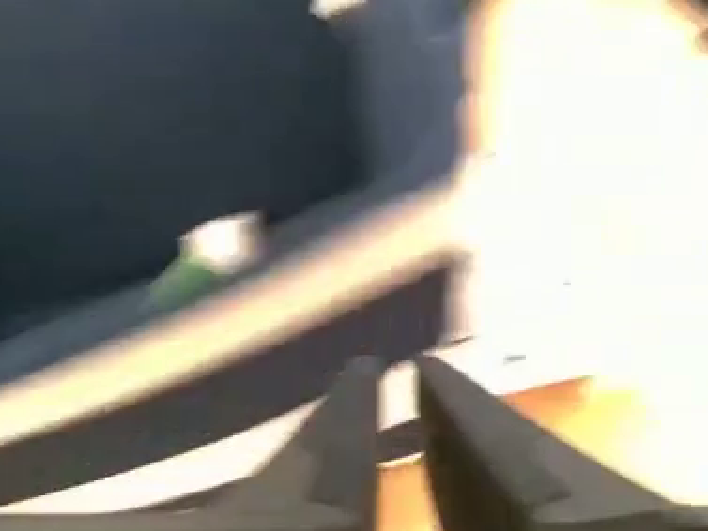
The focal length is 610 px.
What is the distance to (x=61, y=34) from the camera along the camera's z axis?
0.341 metres

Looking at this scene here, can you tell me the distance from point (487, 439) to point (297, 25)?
0.339 m

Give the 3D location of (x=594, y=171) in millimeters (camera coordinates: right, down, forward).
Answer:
(188, -73, 481)

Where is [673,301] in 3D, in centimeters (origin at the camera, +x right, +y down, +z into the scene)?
(20.8, 2.3, 40.2)

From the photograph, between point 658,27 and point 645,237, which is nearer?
point 645,237

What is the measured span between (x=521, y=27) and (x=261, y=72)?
13.59 inches

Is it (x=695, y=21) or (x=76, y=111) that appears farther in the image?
(x=695, y=21)

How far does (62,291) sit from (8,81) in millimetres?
187

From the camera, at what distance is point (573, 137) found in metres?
0.509

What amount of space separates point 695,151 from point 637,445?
249mm

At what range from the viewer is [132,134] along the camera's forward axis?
0.394 metres

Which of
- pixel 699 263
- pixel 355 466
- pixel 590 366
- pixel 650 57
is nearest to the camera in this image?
pixel 355 466

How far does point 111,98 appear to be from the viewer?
373mm

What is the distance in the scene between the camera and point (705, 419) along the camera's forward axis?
35.4cm

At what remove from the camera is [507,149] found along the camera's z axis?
51.3 centimetres

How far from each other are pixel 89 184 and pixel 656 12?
535mm

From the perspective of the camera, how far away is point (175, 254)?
0.479 m

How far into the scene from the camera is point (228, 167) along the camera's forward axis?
42.7 centimetres

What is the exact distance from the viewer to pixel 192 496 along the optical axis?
0.275 meters

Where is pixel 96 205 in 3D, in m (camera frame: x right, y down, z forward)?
(-0.184, -0.043, 0.429)

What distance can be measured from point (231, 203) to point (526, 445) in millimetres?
403

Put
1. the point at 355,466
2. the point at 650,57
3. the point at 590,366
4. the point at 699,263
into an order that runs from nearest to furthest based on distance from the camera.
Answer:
1. the point at 355,466
2. the point at 590,366
3. the point at 699,263
4. the point at 650,57

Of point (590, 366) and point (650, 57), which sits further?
point (650, 57)
